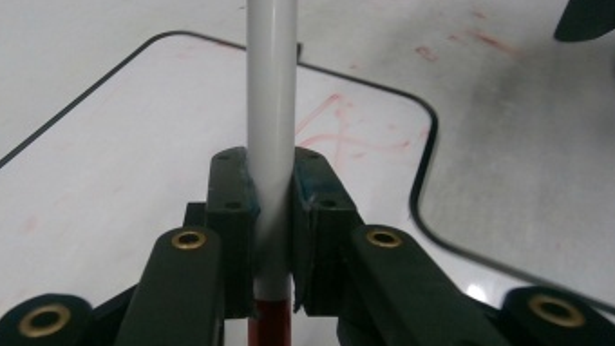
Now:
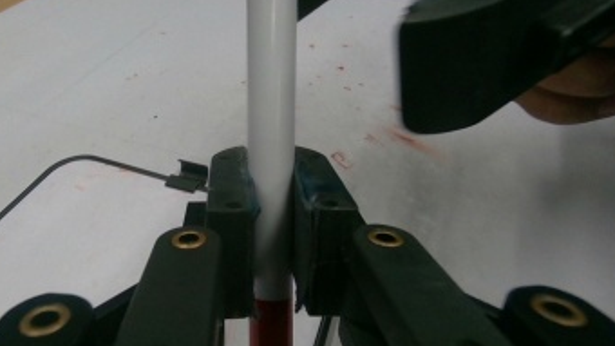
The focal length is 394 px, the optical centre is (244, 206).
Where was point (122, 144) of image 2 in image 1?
[212, 27]
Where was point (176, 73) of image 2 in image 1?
out of view
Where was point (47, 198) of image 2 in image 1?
[152, 63]
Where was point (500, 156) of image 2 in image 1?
[583, 60]
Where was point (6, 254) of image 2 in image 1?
[121, 102]
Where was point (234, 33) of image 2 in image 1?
out of view
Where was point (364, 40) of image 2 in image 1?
out of view
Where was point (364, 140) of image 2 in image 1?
[447, 39]
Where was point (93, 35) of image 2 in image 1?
out of view
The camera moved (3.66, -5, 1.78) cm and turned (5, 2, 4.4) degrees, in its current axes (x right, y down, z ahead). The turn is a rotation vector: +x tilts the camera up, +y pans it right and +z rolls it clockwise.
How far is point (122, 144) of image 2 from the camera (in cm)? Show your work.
Same point in image 1: (212, 27)
Lens distortion: small
Corrected for the turn = (212, 27) rotated by (-5, -2, -4.4) degrees = (188, 70)
Shift in y = 70 − 144 = -74 px
Pixels from centre = 70 − 206 = -136 px
Depth = (focal length × move down − pixels from centre × move ahead) ÷ shift = (394 × (-5) − (-136) × 1.78) ÷ (-74) = (-1970 − (-242.08)) ÷ (-74) = -1727.92 ÷ (-74) = 23.4 cm
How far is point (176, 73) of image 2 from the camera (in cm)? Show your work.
Same point in image 1: out of view, so can't triangulate
Depth ≈ 28.8 cm
